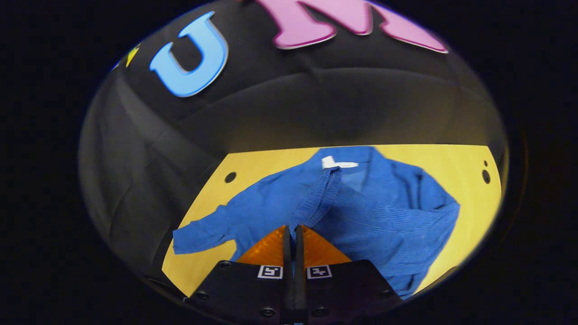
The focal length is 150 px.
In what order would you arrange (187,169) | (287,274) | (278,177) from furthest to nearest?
(187,169) > (278,177) > (287,274)

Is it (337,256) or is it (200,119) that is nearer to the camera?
(337,256)

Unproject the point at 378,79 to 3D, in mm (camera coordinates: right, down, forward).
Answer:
(170, -190, 191)

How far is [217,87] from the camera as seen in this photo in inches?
11.35

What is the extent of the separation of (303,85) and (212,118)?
0.309m

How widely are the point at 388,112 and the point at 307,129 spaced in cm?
21.3

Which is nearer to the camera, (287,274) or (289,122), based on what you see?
(287,274)

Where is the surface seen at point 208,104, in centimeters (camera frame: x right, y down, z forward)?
(-24.2, -20.7, 34.2)

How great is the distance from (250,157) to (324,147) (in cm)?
27.5

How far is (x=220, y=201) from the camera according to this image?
42.6 cm

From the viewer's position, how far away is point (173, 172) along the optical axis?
0.589 metres

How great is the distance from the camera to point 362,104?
257mm

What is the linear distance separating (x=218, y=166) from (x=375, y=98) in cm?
63.0

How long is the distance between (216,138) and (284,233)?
484 mm

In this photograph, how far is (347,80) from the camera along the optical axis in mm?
218

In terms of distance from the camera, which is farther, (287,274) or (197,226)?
(197,226)

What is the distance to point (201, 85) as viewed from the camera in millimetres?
277

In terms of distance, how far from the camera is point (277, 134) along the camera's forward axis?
0.413 metres

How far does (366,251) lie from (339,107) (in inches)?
12.50

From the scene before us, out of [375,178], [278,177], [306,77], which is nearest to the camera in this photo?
[306,77]

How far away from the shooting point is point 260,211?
33.0 cm

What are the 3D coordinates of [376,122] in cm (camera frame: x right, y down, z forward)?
(20.5, -11.9, 28.5)

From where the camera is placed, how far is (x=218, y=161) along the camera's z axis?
594 mm
